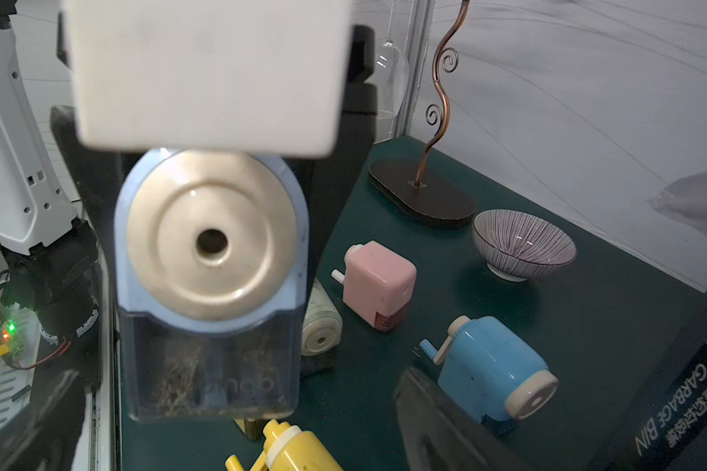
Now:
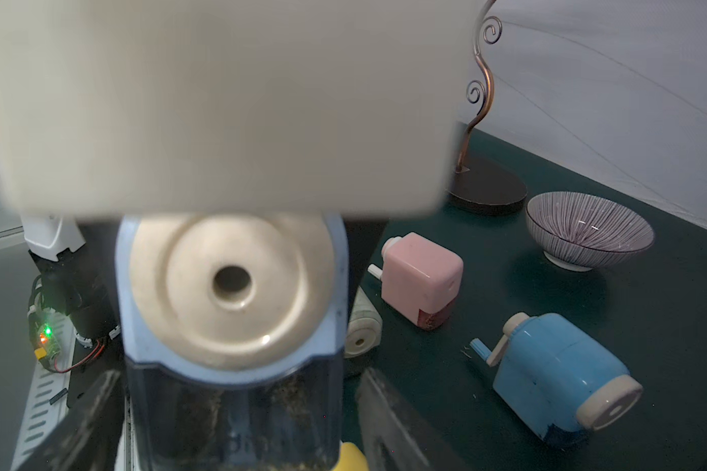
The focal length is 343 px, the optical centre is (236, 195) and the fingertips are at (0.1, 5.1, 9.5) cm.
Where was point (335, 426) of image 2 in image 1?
[294, 377]
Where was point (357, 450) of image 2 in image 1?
[313, 437]
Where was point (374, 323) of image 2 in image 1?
[335, 323]
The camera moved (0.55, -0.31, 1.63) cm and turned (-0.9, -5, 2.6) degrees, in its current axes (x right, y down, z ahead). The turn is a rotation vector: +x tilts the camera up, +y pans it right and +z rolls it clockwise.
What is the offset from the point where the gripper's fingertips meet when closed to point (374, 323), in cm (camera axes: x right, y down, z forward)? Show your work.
In image 1: (335, 323)
Lens distortion: small
Without the rotation = (335, 323) rotated by (0.9, 5, -2.6) degrees = (373, 315)
Shift in y = 315 - 323 = -8 px, too small to triangulate
Depth by eye ≈ 32.2 cm
Right of the camera ≈ 12.9 cm
Down from the camera ≈ 11.3 cm
Offset = (right, down, depth) - fingertips = (12.9, 11.3, 32.2) - (0.1, 5.1, 9.5) = (12.8, 6.2, 22.7) cm
Between the fingers? no
